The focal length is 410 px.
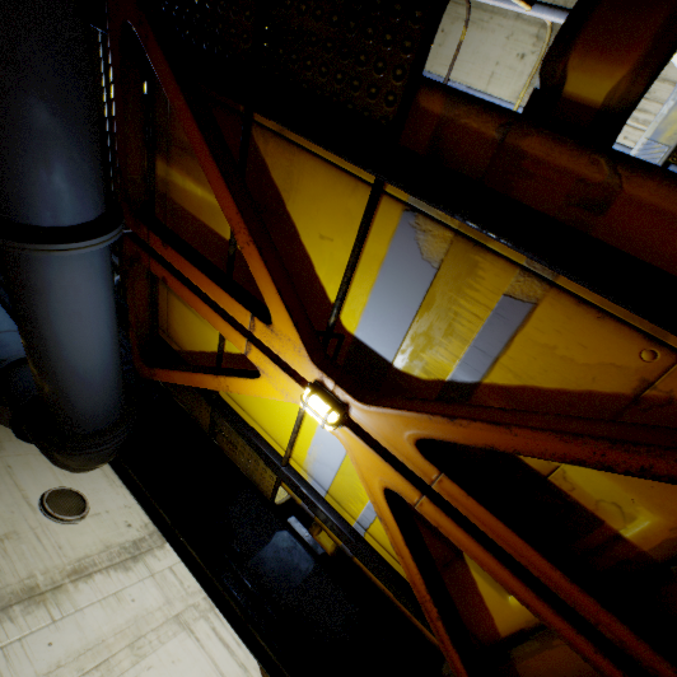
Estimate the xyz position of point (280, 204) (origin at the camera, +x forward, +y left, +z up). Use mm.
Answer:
(1697, 244, 550)

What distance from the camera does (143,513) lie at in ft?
26.3

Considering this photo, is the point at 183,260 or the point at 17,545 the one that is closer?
the point at 183,260

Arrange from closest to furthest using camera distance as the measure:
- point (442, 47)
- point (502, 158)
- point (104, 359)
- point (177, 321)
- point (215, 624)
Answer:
point (502, 158)
point (104, 359)
point (177, 321)
point (215, 624)
point (442, 47)

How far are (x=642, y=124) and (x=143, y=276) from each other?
9.37 metres

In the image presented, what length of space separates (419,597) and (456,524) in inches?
21.3

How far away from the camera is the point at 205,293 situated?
2.09 meters

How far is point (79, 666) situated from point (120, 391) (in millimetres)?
5054

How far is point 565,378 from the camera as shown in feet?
4.02

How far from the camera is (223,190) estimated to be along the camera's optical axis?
165 cm

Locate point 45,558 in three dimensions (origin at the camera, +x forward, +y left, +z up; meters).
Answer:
(5.95, 4.59, -3.43)

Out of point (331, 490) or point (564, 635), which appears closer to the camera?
point (564, 635)

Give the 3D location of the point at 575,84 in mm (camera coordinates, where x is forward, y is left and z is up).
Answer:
(1016, -550, 590)

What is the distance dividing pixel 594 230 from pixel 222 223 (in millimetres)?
1541

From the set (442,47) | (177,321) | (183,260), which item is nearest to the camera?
(183,260)

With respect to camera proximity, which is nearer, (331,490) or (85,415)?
(331,490)

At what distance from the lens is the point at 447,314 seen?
1.39 metres

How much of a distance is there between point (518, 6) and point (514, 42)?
742 cm

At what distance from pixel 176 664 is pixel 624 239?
7.73 meters

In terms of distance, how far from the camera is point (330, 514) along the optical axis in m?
2.18

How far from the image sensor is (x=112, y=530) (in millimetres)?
7192

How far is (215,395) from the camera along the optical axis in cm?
256

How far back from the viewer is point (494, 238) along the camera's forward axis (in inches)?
45.7
